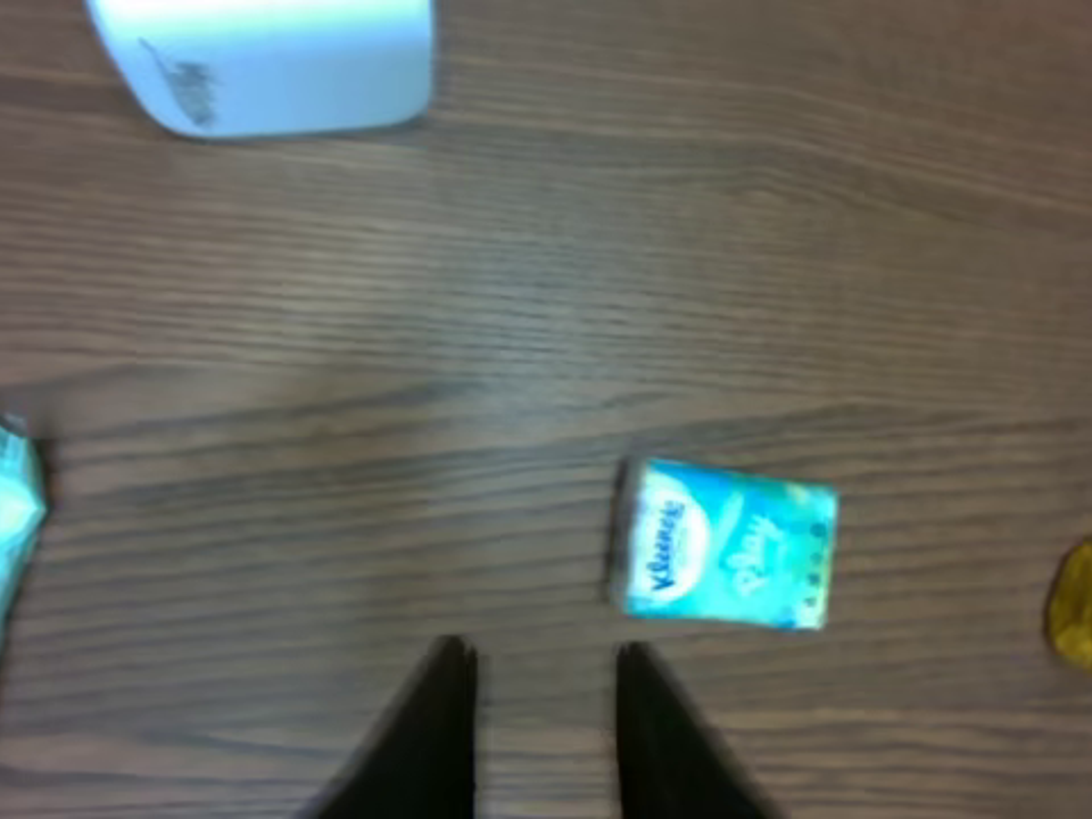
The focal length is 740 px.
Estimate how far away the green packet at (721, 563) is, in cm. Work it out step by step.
Actual size ~ 4.9 cm
Endpoints: (717, 619), (730, 472)
Size in pixels = sqrt((730 - 717)**2 + (619 - 472)**2) = 148 px
Distance from the camera = focal length * actual size / size in pixels = 740 * 4.9 / 148 = 24.5 cm
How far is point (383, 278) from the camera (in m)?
0.258
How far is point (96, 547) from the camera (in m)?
0.236
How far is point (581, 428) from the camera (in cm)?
26.9
